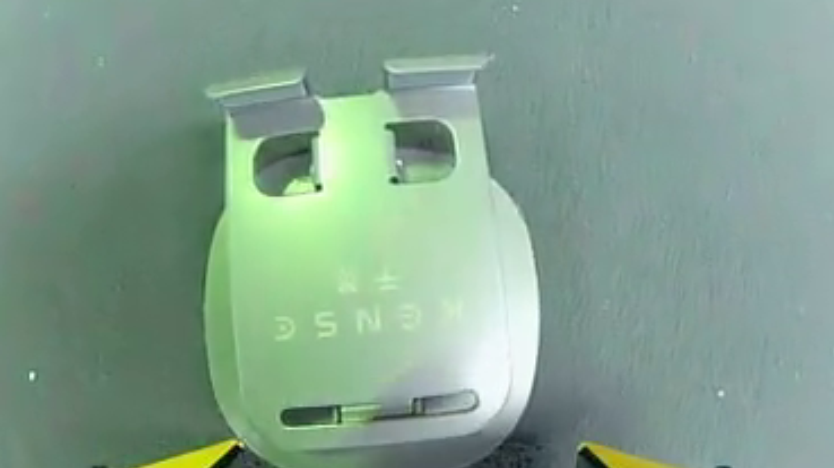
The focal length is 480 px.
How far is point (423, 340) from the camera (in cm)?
9.7
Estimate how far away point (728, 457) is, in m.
0.12
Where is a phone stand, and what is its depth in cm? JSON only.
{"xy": [367, 306], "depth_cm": 9.7}
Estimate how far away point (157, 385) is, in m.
0.11
